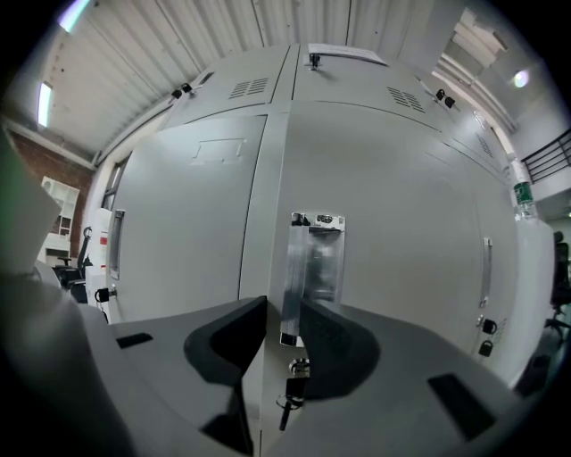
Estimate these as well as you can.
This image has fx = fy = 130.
Prompt: Depth of the pale grey metal locker door at pixel x=401, y=223 from the viewer, in inches? Format: JSON
Response: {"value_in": 4.1}

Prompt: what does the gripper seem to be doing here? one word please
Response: opening

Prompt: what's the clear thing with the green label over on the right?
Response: it looks like a plastic drink bottle.

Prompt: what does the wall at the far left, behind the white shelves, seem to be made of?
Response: it seems to be made of reddish-brown brick.

Prompt: the depth at the silvery recessed pull handle at pixel x=313, y=259, in inches? Format: JSON
Response: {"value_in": 4.1}

